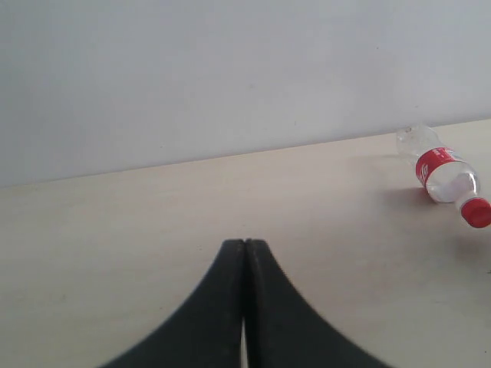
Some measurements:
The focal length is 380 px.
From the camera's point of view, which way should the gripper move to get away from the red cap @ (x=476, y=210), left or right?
left

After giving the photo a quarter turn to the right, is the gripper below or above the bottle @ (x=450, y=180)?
above

